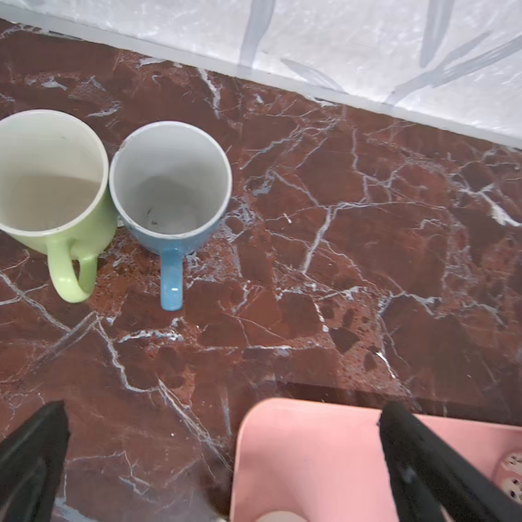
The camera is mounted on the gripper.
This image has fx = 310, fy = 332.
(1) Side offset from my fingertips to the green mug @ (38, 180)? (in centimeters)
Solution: 15.0 cm to the left, more or less.
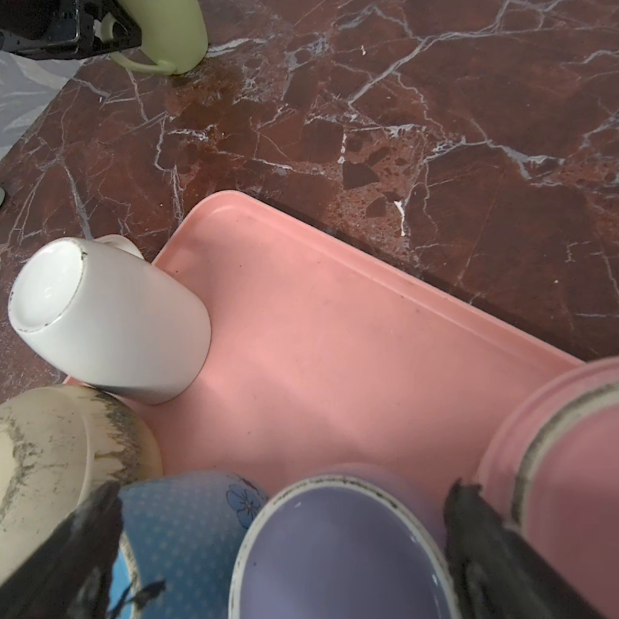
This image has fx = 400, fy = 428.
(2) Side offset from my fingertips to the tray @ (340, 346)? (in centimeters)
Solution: 3.6 cm to the right, more or less.
